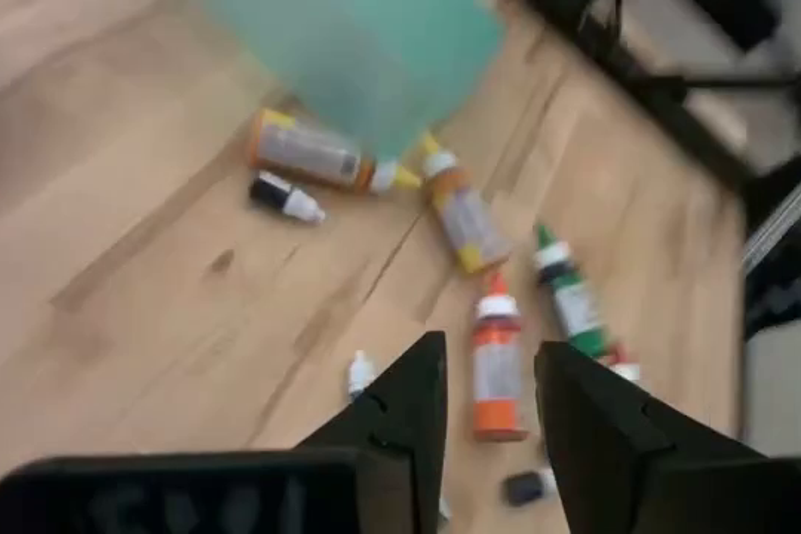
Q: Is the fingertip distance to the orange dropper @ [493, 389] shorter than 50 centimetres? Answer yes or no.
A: Yes
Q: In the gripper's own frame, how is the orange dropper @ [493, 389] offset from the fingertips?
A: 1.5 centimetres right, then 12.2 centimetres down, then 17.0 centimetres forward
